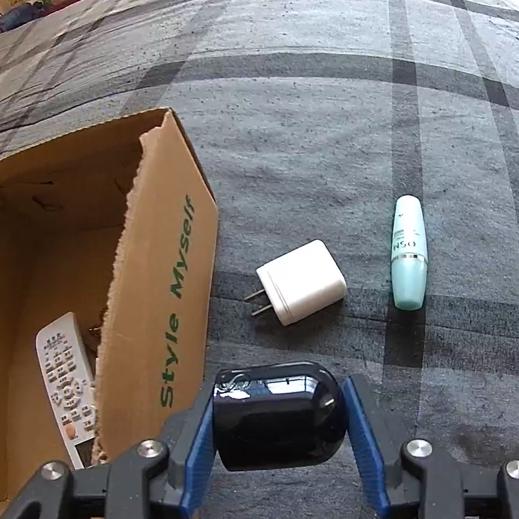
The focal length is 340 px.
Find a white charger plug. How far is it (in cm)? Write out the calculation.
Position in the image: (302, 280)
Opposite edges: (278, 257), (307, 315)
Span in pixels = sqrt((307 - 278)**2 + (315 - 257)**2) = 65 px
True span ~ 4.4 cm
Distance from the camera = focal length * true span / span in pixels = 340 * 4.4 / 65 = 23.0 cm
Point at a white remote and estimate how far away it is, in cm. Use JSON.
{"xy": [67, 375], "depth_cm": 22.0}
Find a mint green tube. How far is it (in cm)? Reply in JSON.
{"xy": [409, 240], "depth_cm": 22.8}
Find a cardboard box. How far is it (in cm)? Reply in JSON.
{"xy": [101, 217], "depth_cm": 27.3}
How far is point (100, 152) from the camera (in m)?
0.198
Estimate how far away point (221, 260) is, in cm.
26.2
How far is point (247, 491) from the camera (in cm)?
20.0
